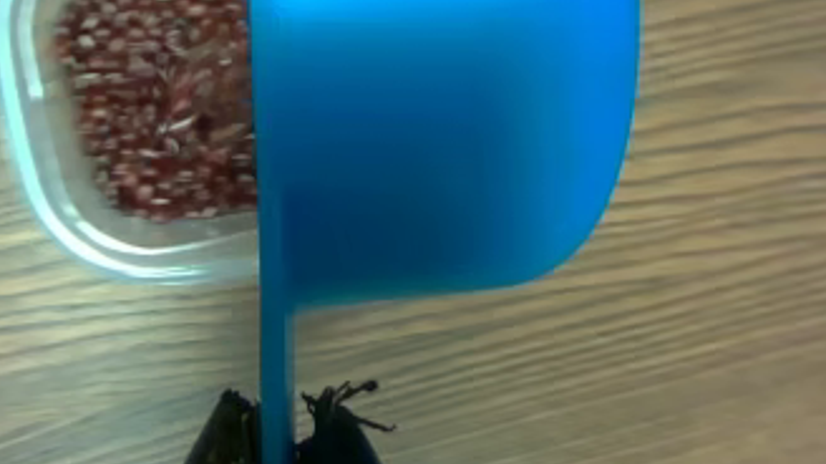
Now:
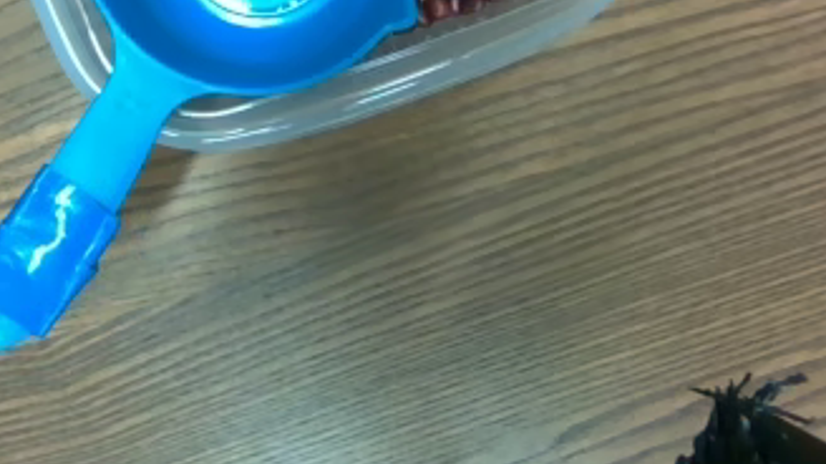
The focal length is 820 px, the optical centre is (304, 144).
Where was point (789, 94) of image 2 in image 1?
[642, 286]
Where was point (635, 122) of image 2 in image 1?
[513, 296]
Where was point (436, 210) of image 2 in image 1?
[333, 356]
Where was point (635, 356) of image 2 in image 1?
out of view
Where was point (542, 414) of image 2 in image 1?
out of view
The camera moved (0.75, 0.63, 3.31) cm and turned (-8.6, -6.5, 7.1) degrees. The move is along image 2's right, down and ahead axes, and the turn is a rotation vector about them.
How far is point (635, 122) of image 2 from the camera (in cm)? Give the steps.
Match in image 1: (513, 296)
Lens distortion: small
Without the rotation = (513, 296) rotated by (8.6, 6.5, -7.1) degrees = (622, 141)
Parallax in y = 141 - 122 = 19 px
Pixels from centre = 141 - 144 = -3 px
Depth = (focal length * move down - pixels from centre * move ahead) / parallax = (820 * 0.63 - (-3) * 3.31) / 19 = (516.6 - (-9.93)) / 19 = 526.53 / 19 = 27.7 cm
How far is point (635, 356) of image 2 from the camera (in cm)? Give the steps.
Match in image 1: out of view, so can't triangulate
Depth by eye ≈ 29.3 cm
